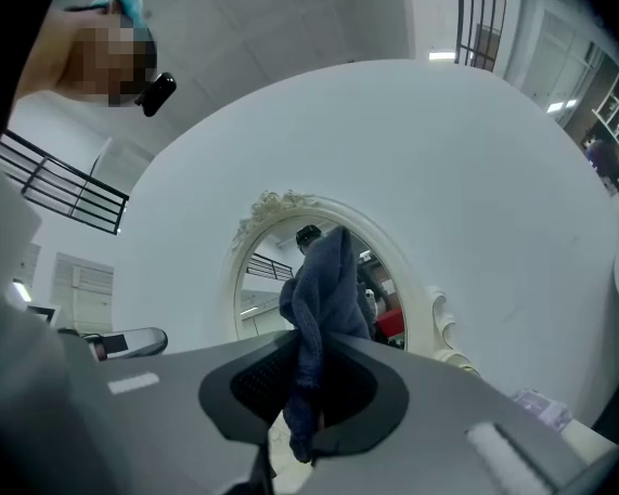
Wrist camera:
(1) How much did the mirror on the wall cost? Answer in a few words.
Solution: Can't tell from the photo.
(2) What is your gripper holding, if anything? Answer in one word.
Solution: Cloth
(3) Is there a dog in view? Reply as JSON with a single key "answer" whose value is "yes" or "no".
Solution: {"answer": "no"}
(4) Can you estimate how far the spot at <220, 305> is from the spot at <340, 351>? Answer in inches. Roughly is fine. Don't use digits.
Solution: Nineteen inches
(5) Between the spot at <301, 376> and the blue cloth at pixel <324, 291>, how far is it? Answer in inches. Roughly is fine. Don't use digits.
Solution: Two inches
